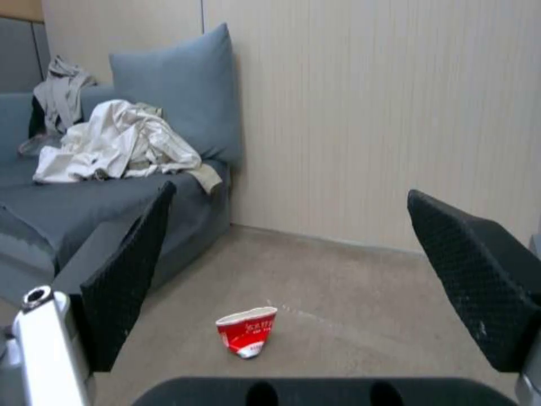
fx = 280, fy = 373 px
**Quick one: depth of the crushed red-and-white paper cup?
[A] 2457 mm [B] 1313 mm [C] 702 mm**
[C]

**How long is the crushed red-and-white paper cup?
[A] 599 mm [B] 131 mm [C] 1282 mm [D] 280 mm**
[B]

